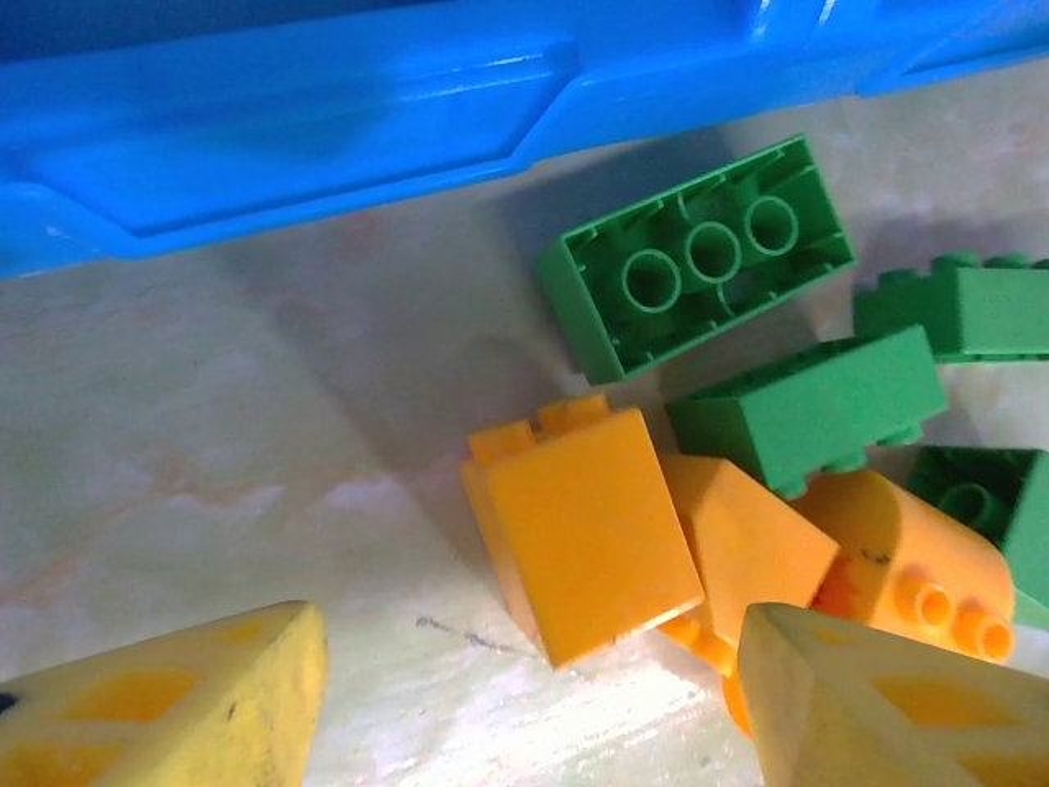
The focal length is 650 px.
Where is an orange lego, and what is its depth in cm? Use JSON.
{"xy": [569, 499], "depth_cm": 11.4}
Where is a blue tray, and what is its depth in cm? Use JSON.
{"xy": [166, 127], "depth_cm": 8.0}
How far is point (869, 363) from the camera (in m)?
0.13
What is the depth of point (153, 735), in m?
0.06
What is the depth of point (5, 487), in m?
0.12
